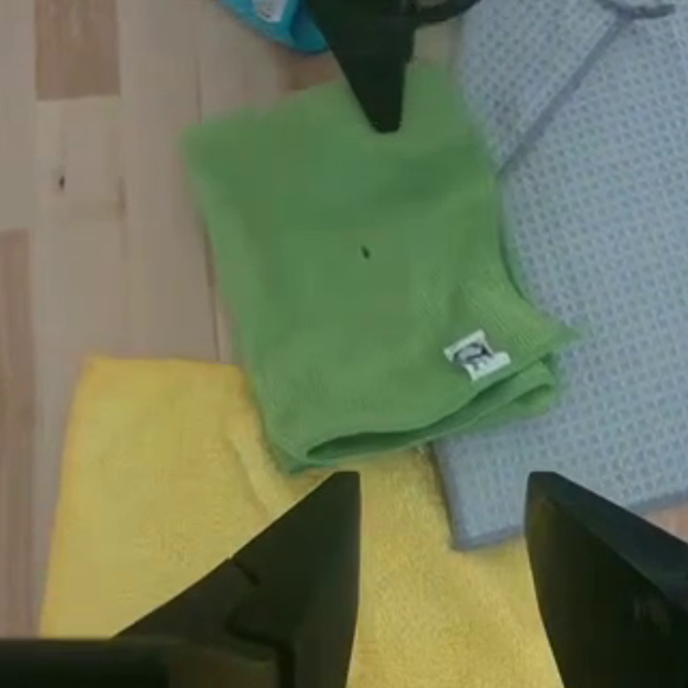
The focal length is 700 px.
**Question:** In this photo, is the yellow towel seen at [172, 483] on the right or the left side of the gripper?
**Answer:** left

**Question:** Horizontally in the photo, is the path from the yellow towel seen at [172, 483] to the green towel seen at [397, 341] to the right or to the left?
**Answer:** right

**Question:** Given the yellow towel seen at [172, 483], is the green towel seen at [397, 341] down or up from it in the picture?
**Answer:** up

